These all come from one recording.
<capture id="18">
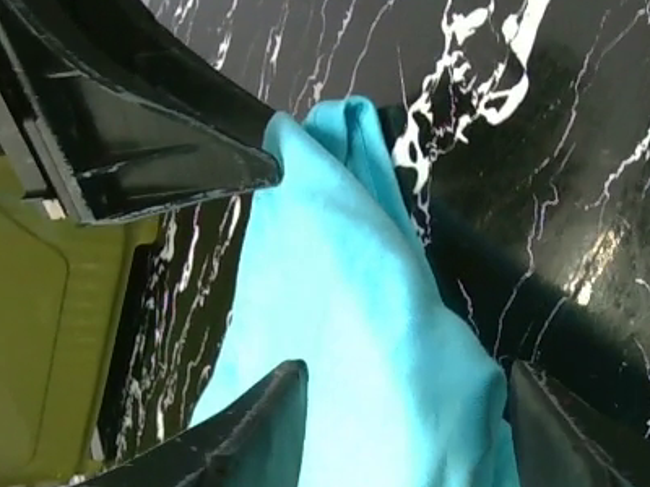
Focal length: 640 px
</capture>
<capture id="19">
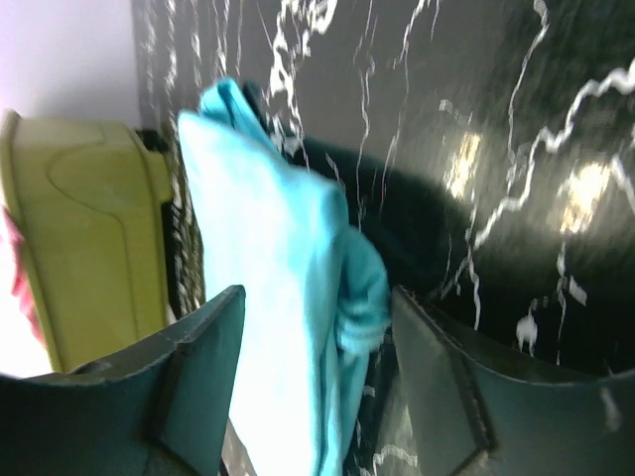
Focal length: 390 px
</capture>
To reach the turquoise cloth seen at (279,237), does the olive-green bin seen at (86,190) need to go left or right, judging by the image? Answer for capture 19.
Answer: right
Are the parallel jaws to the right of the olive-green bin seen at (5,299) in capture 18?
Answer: yes
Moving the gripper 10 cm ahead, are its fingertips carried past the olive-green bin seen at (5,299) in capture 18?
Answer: no
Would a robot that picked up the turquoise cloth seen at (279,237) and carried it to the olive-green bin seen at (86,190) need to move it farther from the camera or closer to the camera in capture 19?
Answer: farther
